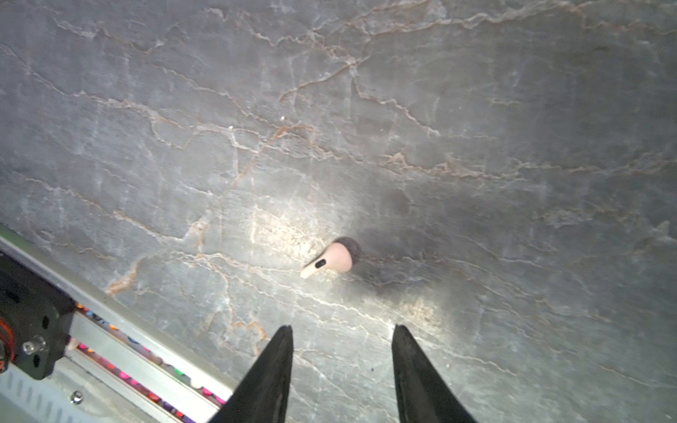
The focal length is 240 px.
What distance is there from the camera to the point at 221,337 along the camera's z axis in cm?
16.2

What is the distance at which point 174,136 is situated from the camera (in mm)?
152

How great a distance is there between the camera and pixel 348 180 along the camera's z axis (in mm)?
135

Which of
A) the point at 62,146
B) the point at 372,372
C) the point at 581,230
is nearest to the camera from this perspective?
the point at 581,230

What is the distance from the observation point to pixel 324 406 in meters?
0.154

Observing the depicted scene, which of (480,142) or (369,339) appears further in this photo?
(369,339)

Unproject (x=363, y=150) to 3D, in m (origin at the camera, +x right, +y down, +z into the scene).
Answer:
(0.013, -0.028, 0.132)

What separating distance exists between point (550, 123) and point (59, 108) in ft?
1.004

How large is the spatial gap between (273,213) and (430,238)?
92 mm

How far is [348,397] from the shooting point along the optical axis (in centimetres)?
15.0

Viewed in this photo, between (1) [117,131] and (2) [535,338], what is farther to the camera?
(1) [117,131]

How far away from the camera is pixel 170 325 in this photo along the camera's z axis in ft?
0.556

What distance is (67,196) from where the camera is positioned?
6.85 inches

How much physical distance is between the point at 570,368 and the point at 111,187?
0.982 ft

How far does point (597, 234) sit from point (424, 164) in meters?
0.088

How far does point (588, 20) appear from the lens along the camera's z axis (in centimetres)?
10.7

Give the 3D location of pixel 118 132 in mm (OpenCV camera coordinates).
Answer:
(-150, -46, 160)

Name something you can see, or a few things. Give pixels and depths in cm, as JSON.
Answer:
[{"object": "tabletop", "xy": [184, 110], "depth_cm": 14.9}, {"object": "loose pink earbud", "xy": [332, 261], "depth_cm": 13.8}]
